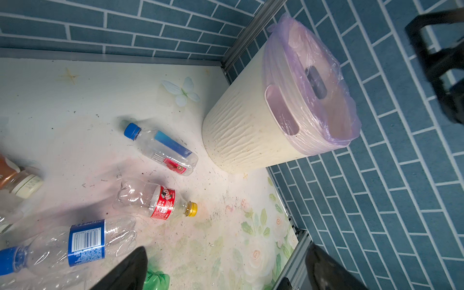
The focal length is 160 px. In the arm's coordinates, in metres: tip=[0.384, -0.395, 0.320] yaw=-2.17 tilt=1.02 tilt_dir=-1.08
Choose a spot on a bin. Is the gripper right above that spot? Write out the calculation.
Bin: pixel (245, 131)
Going straight down, the gripper lands at: (134, 238)
Gap right in the picture ≈ 0.154 m
Gap up in the picture ≈ 0.195 m
Picture right, in the arm's axes = (cos(yaw), sin(yaw)) = (cos(-2.17), sin(-2.17)) = (-0.564, -0.826)
Picture up, in the arm's axes = (-sin(yaw), cos(yaw)) = (0.826, -0.564)
Move = gap right * picture right + gap up * picture up = 0.154 * (-0.564, -0.826) + 0.195 * (0.826, -0.564) = (0.074, -0.237) m
Target = tip + move = (0.384, -0.395) + (0.074, -0.237) = (0.458, -0.632) m
Distance to move = sqrt(0.074^2 + (-0.237)^2) = 0.248 m
Lined up (within 0.02 m)? 0.248 >= 0.02, so no
